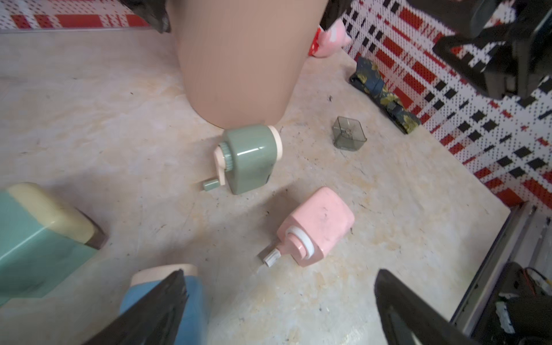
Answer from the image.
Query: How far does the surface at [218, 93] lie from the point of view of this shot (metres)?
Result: 0.273
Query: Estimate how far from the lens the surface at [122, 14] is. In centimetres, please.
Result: 42.9
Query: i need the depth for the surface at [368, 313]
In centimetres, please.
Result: 24.3
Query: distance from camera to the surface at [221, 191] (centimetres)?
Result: 27.7
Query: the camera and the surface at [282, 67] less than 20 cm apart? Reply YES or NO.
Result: NO.
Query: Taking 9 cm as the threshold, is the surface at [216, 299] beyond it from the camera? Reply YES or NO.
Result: YES.
